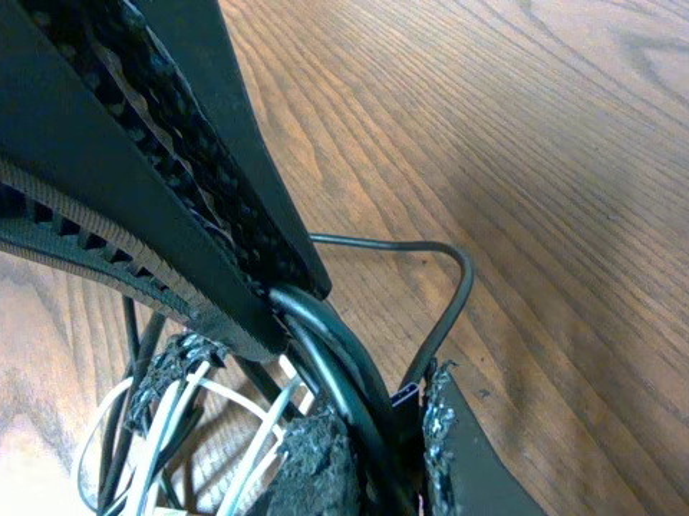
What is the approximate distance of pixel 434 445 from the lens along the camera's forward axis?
0.06 metres

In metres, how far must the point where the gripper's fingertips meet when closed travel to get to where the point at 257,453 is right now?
0.14

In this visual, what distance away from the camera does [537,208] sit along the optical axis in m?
0.26

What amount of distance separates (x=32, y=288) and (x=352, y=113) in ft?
0.81

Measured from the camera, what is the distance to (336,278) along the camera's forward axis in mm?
267

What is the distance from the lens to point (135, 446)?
0.774ft

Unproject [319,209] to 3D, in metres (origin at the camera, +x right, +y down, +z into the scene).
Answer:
(-0.015, -0.031, 0.299)

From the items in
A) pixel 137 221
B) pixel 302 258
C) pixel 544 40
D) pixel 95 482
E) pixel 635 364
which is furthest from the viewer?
pixel 544 40

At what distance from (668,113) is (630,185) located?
0.222 ft

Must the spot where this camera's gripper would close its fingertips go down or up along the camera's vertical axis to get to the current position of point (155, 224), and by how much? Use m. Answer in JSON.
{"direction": "up", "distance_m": 0.039}

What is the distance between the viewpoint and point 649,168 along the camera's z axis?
259mm

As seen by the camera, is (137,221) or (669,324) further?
(669,324)

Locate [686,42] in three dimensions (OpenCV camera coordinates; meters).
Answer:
(0.241, -0.152, 0.309)

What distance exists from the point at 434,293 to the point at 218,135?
0.621ft

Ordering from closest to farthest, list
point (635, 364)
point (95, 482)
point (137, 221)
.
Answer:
point (137, 221)
point (635, 364)
point (95, 482)

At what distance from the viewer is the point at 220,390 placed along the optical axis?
0.791ft

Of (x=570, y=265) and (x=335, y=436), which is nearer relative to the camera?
(x=335, y=436)

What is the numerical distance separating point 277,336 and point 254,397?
16.4 cm

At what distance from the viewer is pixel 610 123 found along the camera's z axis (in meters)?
0.28

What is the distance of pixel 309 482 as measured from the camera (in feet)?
0.21

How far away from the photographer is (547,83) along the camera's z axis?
0.32 m

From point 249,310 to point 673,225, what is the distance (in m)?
0.25

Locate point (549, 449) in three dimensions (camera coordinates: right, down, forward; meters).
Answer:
(0.087, 0.082, 0.192)

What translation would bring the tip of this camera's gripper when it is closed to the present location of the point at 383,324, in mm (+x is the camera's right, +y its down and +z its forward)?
(15, 0, 149)

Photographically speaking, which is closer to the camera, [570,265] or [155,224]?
[155,224]

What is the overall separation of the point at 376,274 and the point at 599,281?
116mm

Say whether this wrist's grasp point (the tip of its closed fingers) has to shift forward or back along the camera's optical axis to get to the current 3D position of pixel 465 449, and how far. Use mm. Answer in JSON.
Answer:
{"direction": "back", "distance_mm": 35}
